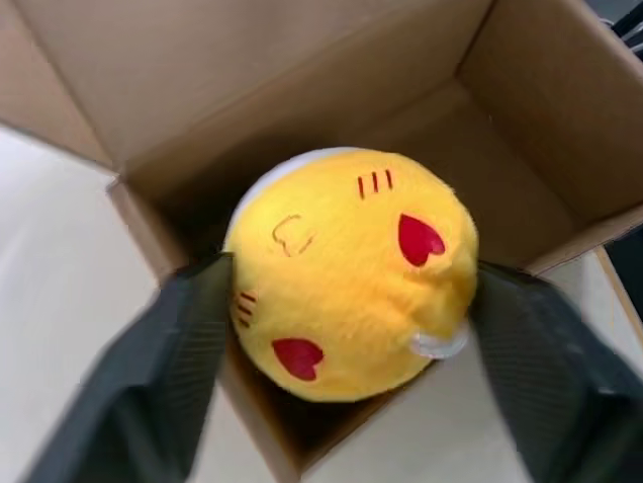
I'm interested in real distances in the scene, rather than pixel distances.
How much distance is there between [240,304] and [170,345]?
0.04 meters

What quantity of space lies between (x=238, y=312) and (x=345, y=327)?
2.9 centimetres

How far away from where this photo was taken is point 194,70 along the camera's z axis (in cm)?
11.6

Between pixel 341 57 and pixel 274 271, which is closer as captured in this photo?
pixel 274 271

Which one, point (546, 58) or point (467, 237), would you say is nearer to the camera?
point (467, 237)

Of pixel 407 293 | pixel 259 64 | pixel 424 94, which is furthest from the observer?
pixel 424 94

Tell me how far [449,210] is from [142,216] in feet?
0.28

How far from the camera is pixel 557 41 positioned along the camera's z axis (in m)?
0.13

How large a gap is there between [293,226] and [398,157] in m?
0.04

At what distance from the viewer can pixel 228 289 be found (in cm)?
9.7

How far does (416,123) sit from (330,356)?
0.13 m

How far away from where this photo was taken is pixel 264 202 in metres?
0.10

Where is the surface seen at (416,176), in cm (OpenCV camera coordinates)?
(2.4, -1.6, 10.0)

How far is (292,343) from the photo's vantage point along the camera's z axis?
92mm

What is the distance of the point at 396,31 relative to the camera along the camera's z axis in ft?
0.43

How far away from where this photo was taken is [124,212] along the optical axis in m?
0.11

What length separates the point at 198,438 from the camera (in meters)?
0.08

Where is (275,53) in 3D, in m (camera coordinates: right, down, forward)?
(-0.014, -0.056, 0.119)

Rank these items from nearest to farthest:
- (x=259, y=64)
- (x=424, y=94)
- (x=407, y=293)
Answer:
(x=407, y=293) → (x=259, y=64) → (x=424, y=94)

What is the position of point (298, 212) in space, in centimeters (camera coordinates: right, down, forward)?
(-0.5, -0.7, 9.3)

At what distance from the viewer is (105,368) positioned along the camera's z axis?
62mm

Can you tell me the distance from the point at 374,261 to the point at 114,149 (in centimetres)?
8.0
